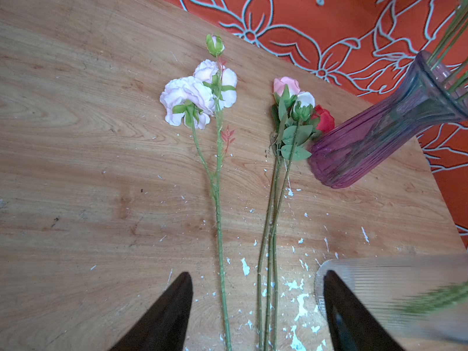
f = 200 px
- In the camera view, does sliding the pink two-bloom stem seen at (189,97) away from the purple vase seen at (381,137) mean moving it left or right?
= left
- Is the x-value of the pink two-bloom stem seen at (189,97) larger than that of the purple vase seen at (381,137) in the image?
= no
